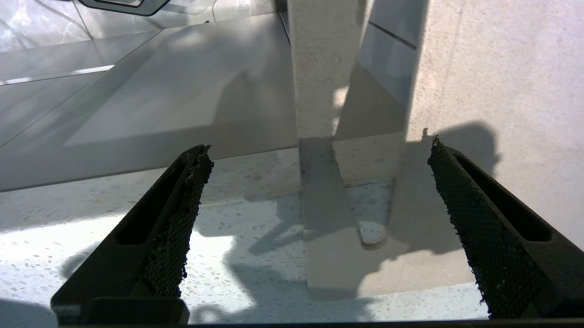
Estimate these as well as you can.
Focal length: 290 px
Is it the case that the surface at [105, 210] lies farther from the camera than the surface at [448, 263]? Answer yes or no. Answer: No.
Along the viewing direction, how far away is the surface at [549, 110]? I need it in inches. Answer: 4.8 in.
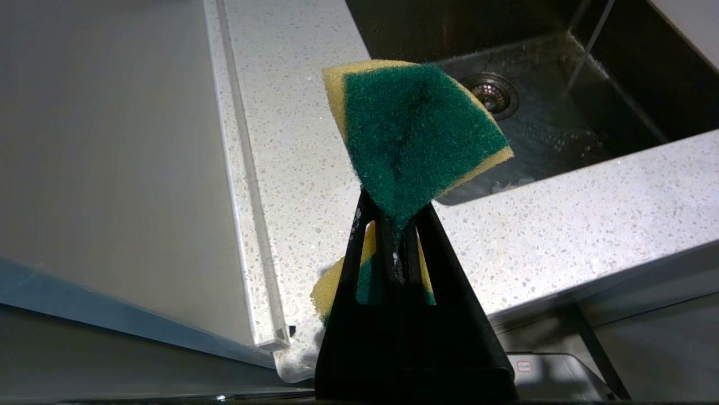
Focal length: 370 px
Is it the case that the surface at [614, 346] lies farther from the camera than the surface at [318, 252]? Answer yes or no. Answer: Yes.
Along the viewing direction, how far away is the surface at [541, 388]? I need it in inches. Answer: 30.6 in.
